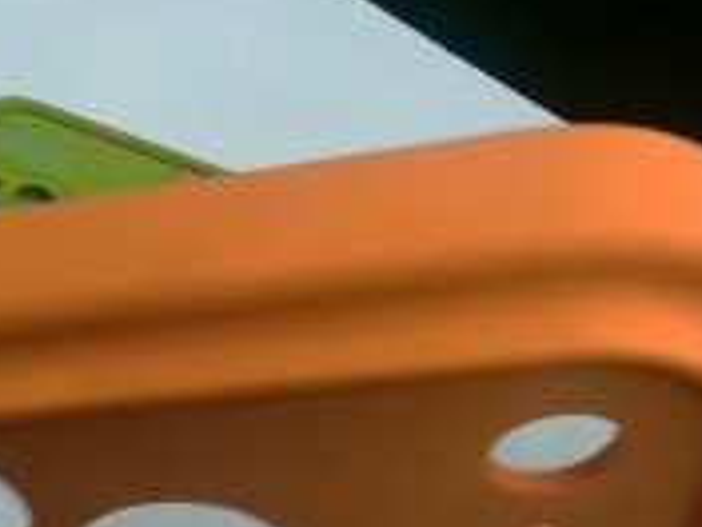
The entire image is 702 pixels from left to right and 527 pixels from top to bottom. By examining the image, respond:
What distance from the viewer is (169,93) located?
340 millimetres

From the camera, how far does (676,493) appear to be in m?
0.068

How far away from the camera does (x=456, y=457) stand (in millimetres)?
63

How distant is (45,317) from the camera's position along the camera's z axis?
53 mm

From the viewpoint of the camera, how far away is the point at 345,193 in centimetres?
5.8

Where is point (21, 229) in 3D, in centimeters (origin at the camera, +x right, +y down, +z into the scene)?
(-2.3, -0.2, 5.8)

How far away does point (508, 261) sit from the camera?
5.5 centimetres

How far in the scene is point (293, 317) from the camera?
5.4 cm

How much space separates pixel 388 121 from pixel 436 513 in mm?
341

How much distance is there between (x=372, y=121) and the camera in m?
0.392

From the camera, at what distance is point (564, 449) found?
29.8 centimetres

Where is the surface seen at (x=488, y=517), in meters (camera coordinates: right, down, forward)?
(0.010, 0.020, 0.069)

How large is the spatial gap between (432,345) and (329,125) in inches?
12.87

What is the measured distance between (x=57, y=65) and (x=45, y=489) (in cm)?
29.1

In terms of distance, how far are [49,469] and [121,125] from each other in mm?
271

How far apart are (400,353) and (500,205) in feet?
0.036

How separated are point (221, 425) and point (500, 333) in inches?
0.74

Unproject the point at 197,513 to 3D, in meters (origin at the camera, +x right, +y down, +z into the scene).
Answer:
(-0.039, 0.064, 0.216)
